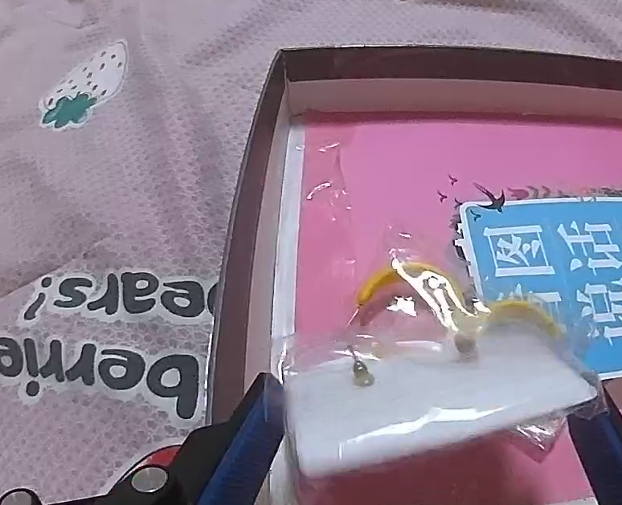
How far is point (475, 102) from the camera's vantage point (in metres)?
0.230

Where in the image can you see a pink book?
[602, 279]

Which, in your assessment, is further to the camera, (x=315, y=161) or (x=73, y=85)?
(x=73, y=85)

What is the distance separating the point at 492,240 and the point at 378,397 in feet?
0.363

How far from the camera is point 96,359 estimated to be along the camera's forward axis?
0.173 metres

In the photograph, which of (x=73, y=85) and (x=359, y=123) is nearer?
(x=359, y=123)

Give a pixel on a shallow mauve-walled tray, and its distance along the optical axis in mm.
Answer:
[505, 59], 214 mm

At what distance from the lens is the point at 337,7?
0.290m

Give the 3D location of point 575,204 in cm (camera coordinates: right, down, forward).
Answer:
(11.5, -2.2, 19.4)

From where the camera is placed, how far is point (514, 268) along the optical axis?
179 millimetres

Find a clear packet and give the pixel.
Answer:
[425,392]

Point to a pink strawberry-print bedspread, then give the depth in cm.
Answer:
(104, 151), 23.1 cm

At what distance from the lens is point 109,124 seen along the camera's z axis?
0.799 feet

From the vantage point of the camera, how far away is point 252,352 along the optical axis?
157mm

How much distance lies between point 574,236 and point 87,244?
20.7 cm

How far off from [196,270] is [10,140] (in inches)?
6.54

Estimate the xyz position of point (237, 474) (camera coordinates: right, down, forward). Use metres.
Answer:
(-0.015, 0.039, 0.082)

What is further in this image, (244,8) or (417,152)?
(244,8)

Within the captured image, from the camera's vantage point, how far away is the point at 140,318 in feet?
0.591

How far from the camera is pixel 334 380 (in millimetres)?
111

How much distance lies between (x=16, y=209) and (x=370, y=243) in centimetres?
17.6
